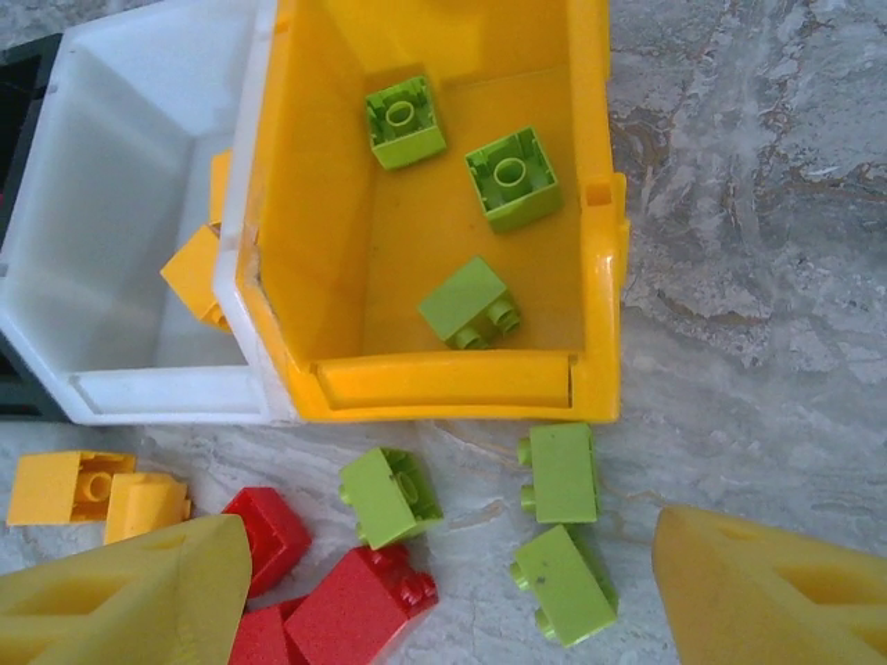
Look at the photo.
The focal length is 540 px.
[request] What's the distance between the white bin at pixel column 155, row 83 and the green square at pixel column 405, row 128?
[reply] 5.3 inches
[request] I'm wondering whether the green brick at pixel column 516, row 180 is less wide than 0.8 inches. Return a boolean.
[reply] false
[request] Ignore everything else; how wide is the green square at pixel column 405, row 128?
[reply] 1.2 inches
[request] Find the depth of the white bin at pixel column 155, row 83.
[reply] 10.7 inches
[request] What's the range from the camera to the orange-yellow bin at pixel column 349, row 241?
[reply] 9.3 inches
